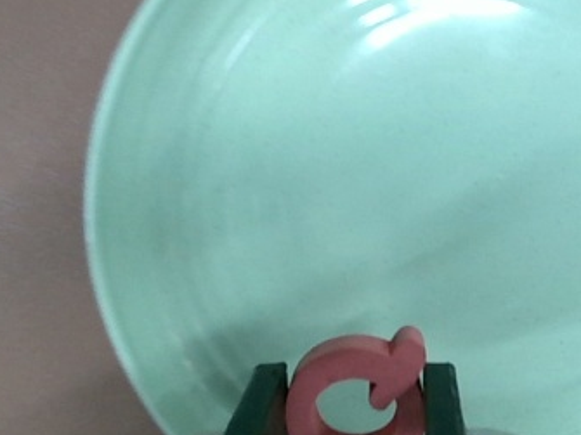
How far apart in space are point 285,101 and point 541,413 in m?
0.119

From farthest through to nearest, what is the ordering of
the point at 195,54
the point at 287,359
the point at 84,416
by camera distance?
the point at 84,416
the point at 287,359
the point at 195,54

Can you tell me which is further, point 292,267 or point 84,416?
point 84,416

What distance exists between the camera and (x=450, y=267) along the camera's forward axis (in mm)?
192

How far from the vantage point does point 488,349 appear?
7.71 inches

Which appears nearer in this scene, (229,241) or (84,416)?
(229,241)

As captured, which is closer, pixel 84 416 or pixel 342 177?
pixel 342 177

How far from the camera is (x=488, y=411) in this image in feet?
0.656

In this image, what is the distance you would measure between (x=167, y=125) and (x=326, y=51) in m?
0.048

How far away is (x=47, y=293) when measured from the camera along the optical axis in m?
0.219

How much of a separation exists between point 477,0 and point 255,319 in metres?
0.111

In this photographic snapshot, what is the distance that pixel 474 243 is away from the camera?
189 millimetres

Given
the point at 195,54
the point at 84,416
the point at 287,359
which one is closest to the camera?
the point at 195,54

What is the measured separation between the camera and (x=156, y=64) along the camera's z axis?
17.6cm

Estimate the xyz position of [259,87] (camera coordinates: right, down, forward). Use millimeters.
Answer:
(-8, -36, 187)

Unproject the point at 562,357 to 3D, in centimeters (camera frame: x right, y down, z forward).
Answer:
(8.0, 4.2, 19.3)

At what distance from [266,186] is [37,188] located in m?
0.069

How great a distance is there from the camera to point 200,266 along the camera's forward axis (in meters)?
0.200

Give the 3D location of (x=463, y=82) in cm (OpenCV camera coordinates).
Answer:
(4.8, -3.7, 17.8)

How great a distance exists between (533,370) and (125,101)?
0.137 m

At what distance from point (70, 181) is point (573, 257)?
0.148 metres

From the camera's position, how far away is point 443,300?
0.195m

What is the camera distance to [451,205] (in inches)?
7.39
